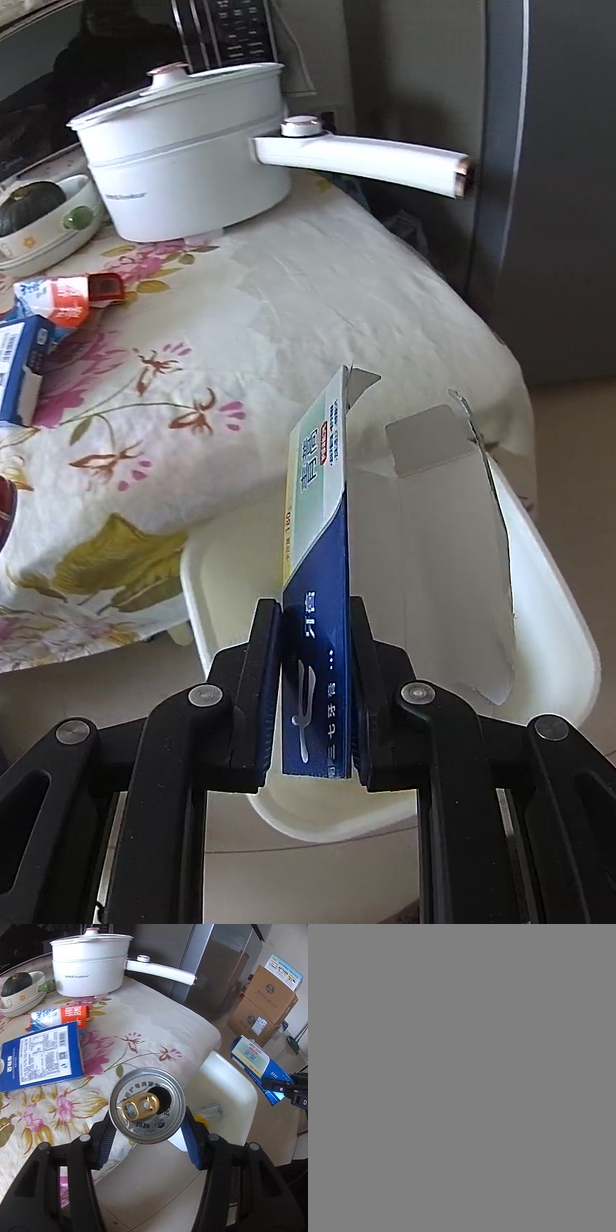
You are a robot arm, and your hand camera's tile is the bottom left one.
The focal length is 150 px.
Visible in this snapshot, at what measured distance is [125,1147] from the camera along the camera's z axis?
177 mm

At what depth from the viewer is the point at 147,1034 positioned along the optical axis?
29.2 centimetres

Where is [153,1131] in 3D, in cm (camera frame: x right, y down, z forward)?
(0.0, 3.1, 8.0)

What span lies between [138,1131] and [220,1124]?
46.0cm

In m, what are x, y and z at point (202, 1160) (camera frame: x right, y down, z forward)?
(0.027, 0.045, 0.067)

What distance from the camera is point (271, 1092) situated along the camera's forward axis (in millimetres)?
180

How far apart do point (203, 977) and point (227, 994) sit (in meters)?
0.47

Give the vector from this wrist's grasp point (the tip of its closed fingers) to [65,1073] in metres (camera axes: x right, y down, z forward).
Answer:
(-0.121, -0.036, 0.048)

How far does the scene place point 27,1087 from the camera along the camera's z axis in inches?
6.22

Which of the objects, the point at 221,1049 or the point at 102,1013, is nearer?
the point at 102,1013

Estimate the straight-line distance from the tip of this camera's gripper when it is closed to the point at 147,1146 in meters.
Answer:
0.39

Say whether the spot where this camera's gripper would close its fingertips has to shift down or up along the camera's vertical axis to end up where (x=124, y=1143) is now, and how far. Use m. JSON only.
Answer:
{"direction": "down", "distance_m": 0.056}

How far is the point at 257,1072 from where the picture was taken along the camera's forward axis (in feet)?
0.64

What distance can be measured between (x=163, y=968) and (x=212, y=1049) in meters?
0.26

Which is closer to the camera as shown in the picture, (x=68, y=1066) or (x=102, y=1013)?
(x=68, y=1066)

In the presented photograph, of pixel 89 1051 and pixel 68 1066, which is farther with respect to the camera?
pixel 89 1051

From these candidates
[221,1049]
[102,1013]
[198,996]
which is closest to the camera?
[102,1013]

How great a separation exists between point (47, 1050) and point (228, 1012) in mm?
1377

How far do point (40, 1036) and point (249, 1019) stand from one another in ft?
3.83

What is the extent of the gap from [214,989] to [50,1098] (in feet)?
2.52

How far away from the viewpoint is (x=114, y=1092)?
88 millimetres

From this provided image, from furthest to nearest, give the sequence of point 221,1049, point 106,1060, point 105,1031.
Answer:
point 221,1049, point 105,1031, point 106,1060

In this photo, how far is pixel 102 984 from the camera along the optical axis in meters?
0.30

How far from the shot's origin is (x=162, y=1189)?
0.39m

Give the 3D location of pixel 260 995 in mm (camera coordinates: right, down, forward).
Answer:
(748, -559, 684)

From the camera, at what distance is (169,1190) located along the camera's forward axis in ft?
1.30

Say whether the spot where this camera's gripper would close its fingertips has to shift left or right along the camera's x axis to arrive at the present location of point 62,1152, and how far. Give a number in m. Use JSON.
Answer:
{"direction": "left", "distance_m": 0.048}
